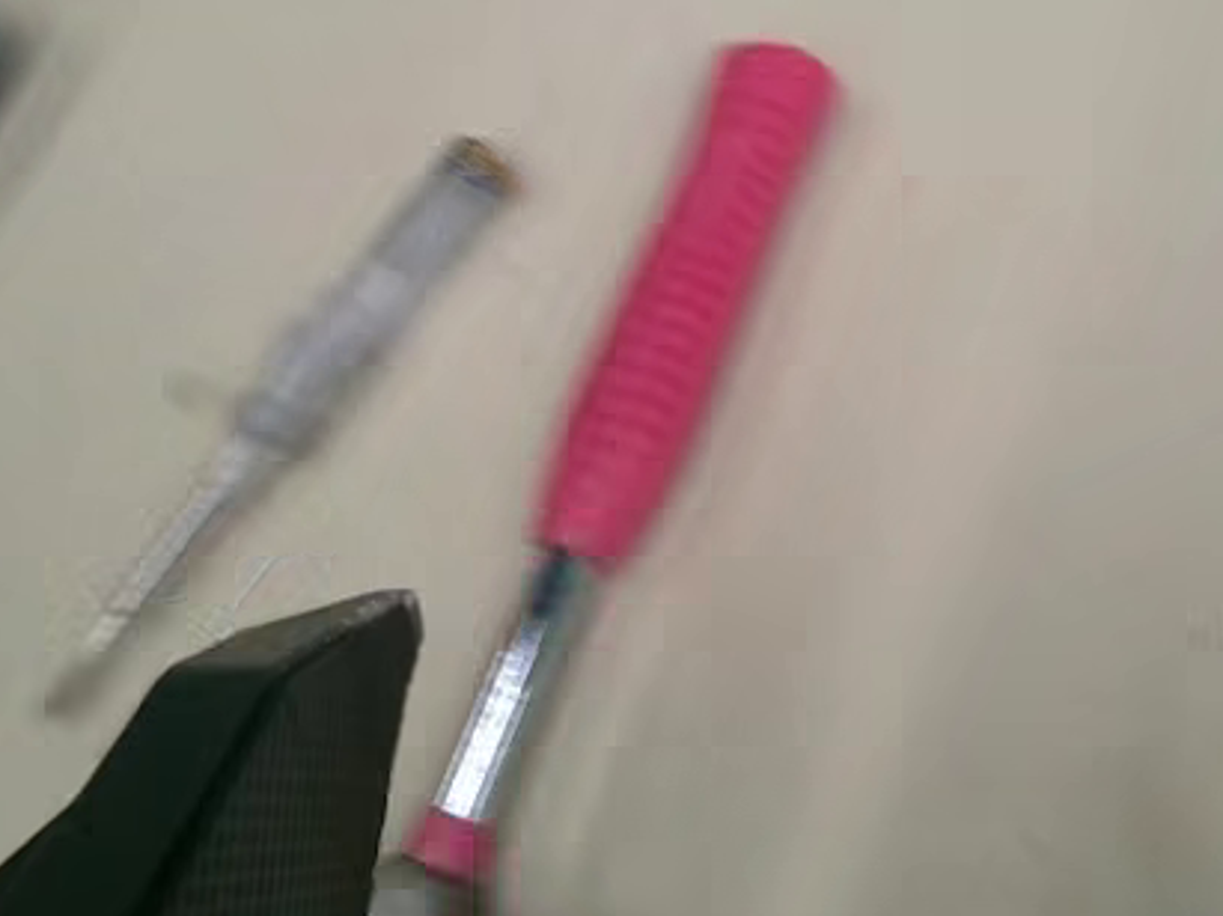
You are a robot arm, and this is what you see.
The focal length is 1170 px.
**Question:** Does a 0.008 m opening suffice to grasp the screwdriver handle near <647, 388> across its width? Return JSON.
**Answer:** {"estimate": false}

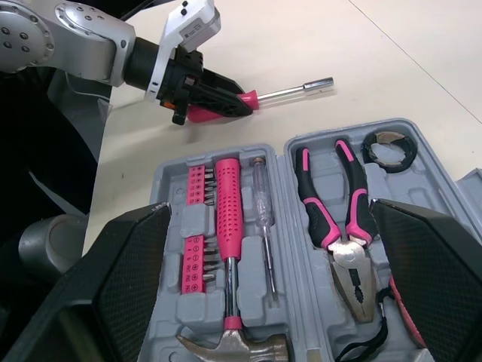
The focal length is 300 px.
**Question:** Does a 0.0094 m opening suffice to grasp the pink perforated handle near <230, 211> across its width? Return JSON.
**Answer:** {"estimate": false}

